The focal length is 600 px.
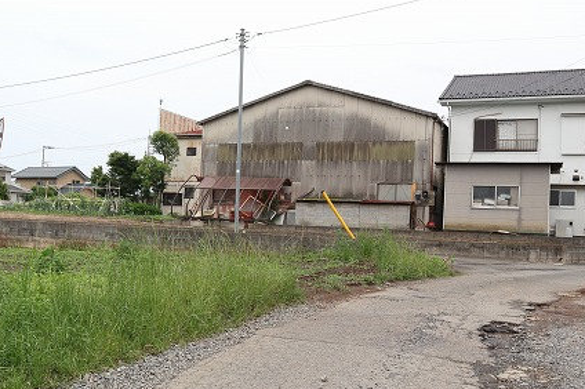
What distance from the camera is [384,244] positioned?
12.8 meters

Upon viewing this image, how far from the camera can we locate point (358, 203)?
25918 mm

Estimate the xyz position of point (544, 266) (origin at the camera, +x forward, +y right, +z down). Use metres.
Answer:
(16.18, 6.47, 1.88)

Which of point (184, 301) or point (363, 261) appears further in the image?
point (363, 261)

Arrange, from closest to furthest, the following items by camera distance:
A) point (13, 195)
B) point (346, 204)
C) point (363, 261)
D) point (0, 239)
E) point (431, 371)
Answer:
point (431, 371) → point (363, 261) → point (0, 239) → point (346, 204) → point (13, 195)

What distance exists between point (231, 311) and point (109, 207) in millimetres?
28905

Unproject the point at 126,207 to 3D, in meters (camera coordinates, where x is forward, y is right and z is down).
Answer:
(33.88, -9.59, 0.75)

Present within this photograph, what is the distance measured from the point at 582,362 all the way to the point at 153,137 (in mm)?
31132

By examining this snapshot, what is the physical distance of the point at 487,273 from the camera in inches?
542

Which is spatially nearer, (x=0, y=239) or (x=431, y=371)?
(x=431, y=371)

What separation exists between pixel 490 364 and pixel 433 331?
1.30 m

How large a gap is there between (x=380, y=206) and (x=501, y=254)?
8.35 metres

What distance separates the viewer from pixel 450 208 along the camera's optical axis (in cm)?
2401

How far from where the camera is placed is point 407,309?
8.24 meters

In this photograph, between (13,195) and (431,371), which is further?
(13,195)

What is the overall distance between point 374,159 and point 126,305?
2272 cm

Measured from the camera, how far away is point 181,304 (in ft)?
20.0

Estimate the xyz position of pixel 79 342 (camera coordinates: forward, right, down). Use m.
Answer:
(4.65, -1.71, 1.19)

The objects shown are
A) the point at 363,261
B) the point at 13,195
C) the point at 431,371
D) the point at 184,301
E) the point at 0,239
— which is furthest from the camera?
the point at 13,195

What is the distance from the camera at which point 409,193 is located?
26.5 m

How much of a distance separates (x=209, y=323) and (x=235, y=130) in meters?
24.2

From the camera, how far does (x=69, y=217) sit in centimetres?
2801

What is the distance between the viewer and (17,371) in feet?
13.2
